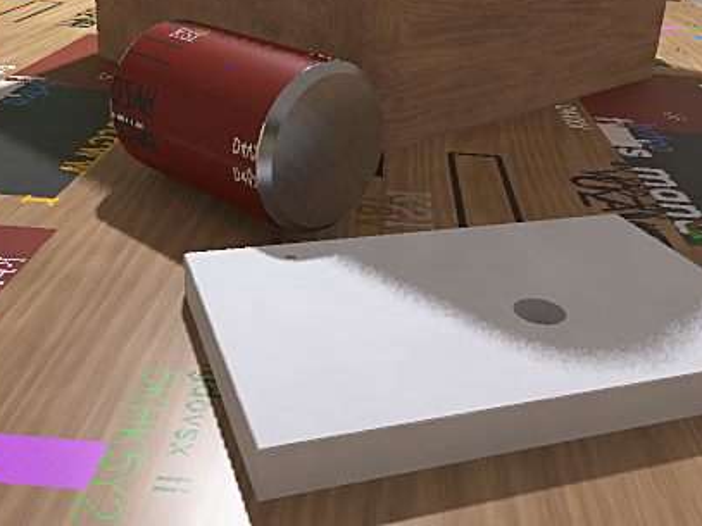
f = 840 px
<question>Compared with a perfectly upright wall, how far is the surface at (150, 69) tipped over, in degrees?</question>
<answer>36</answer>
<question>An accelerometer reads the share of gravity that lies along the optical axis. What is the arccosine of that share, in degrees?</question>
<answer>64</answer>
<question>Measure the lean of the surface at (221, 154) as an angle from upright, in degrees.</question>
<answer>1</answer>
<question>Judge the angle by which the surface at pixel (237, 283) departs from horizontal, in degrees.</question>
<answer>0</answer>
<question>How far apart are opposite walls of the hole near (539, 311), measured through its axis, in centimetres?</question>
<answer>1.7</answer>
